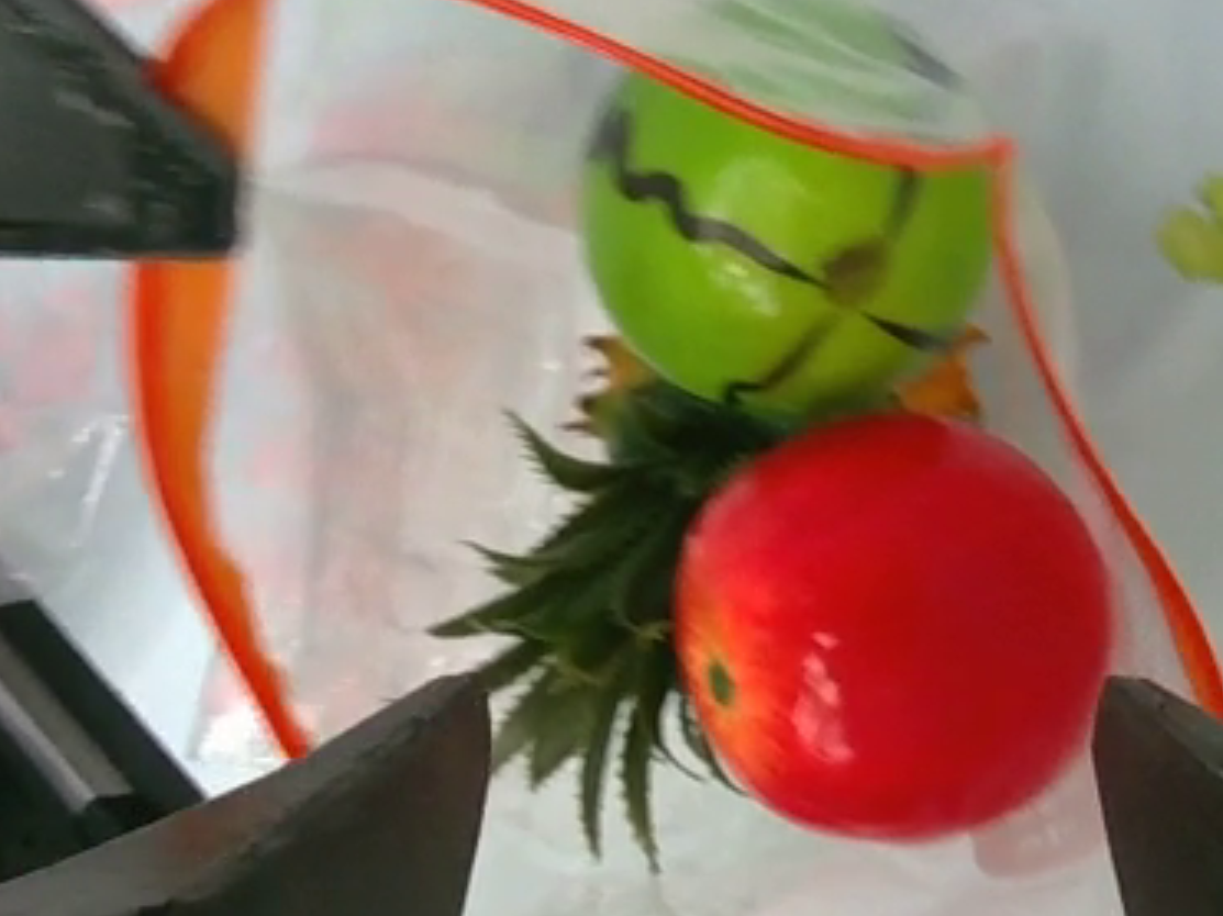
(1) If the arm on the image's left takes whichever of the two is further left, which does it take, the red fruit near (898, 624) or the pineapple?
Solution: The pineapple
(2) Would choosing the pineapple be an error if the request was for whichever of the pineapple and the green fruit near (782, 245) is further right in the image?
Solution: Yes
